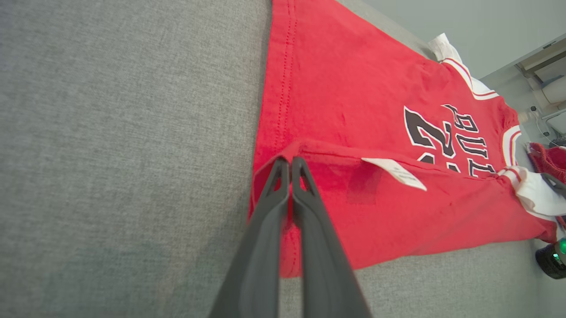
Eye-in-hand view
- Checking: how far is the spot at pixel (122, 128) from my camera right now? Round it. Answer in a sentence.
- I'd say 0.10 metres.
- What depth would a depth sensor at the camera report for the spot at pixel (386, 229)? Round it. Tell me briefly.
- Somewhere near 0.15 metres.
- Camera-wise, the spot at pixel (369, 250) or the spot at pixel (59, 215), which is closer? Answer in a sentence.
- I'd say the spot at pixel (59, 215).
- What is the distance between the camera and the spot at pixel (158, 177)? Round it. Tell me briefly.
- Depth: 0.10 metres.
- For the log: distance between the spot at pixel (172, 82) and the spot at pixel (56, 104)? Round it. Answer in a sentence.
- They're about 0.05 metres apart.
- What's the distance to the spot at pixel (56, 104) from the camera position? Round it. Tell me briefly.
- 0.09 metres, roughly.
- In this picture, how far from the camera is the spot at pixel (172, 82)? Round it. Tell me briefly.
- About 0.12 metres.
- Length of the straight line joining the spot at pixel (158, 177) and the spot at pixel (59, 215)? Round it. Tell me briefly.
- 0.04 metres or so.
